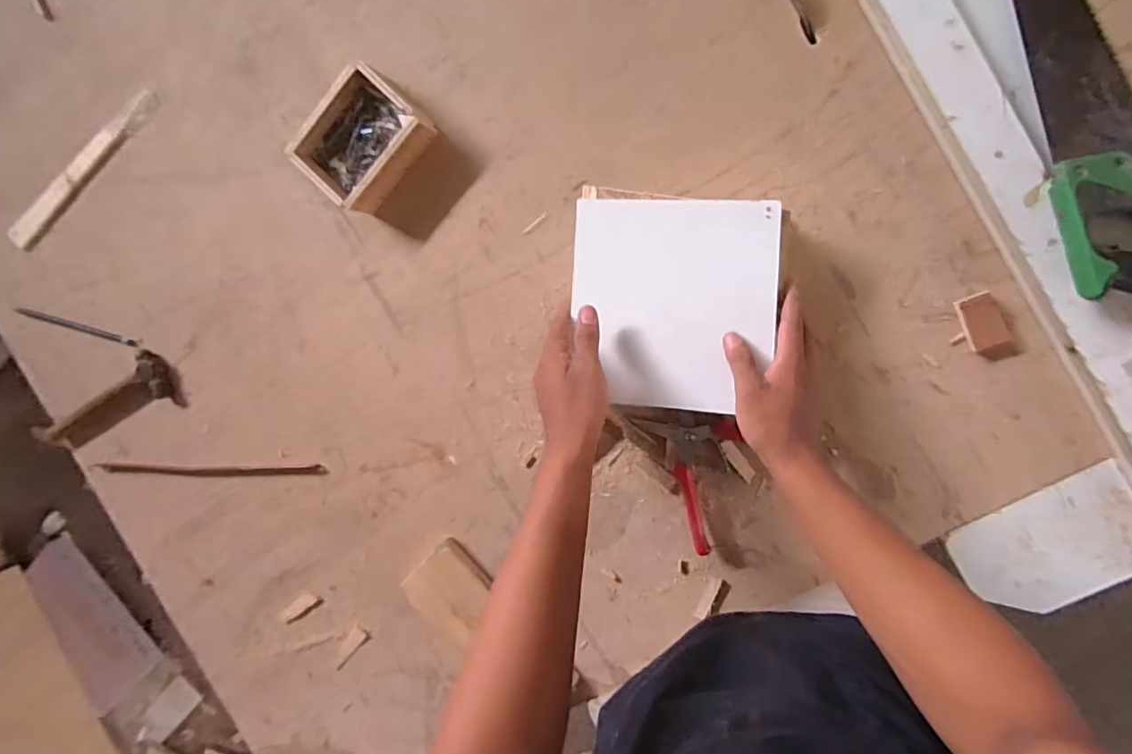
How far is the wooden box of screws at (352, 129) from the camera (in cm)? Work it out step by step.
Endpoints: (400, 92), (321, 190)
True span ≈ 13.7 cm
Span in pixels = sqrt((400 - 321)^2 + (190 - 92)^2) = 126 px
Focal length ≈ 560 px
Distance from the camera = focal length * true span / span in pixels = 560 * 13.7 / 126 = 60.9 cm
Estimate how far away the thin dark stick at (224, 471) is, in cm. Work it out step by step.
Endpoints: (100, 471), (327, 471)
True span ≈ 28.6 cm
Span in pixels = 327 - 100 = 227 px
Distance from the camera = focal length * true span / span in pixels = 560 * 28.6 / 227 = 70.6 cm
